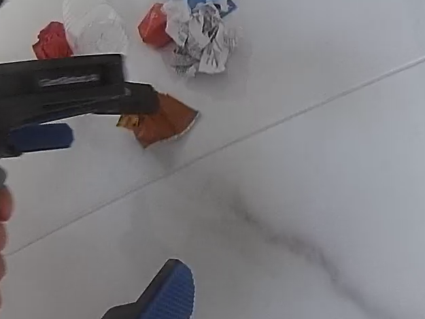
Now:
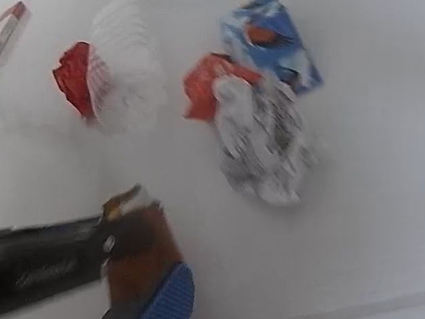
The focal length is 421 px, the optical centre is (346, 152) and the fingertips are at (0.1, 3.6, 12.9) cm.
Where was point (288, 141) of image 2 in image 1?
[215, 31]
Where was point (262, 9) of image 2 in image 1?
out of view
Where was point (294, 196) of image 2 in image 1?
[222, 67]
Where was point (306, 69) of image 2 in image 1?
[225, 2]
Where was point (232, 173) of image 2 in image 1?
[180, 66]
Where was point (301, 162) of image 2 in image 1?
[225, 45]
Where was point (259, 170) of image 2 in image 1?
[197, 51]
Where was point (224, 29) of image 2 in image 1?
out of view
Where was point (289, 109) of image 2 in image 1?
[214, 15]
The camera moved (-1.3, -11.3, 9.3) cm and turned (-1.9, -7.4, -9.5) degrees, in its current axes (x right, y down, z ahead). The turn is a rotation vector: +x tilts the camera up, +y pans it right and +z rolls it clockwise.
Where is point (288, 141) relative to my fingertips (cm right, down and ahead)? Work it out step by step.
Match in image 1: (215, 31)
Lens distortion: too large to triangulate
Depth ≈ 22.2 cm
Right of the camera = (x − centre x) × depth / focal length = (288 − 346) × 22.2 / 421 = -3.1 cm
Down from the camera = (y − centre y) × depth / focal length = (141 − 152) × 22.2 / 421 = -0.6 cm
From the fingertips = (right, down, depth) − fingertips = (-3.1, -0.6, 22.2) − (0.1, 3.6, 12.9) = (-3.2, -4.2, 9.3) cm
Between the fingers? no
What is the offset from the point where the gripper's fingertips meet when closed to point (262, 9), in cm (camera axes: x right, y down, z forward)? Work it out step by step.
Match in image 1: out of view, so can't triangulate
Depth ≈ 29.2 cm
Right of the camera ≈ -6.2 cm
Down from the camera ≈ -10.5 cm
From the fingertips = (right, down, depth) − fingertips = (-6.2, -10.5, 29.2) − (0.1, 3.6, 12.9) = (-6.3, -14.1, 16.3) cm
Between the fingers? no
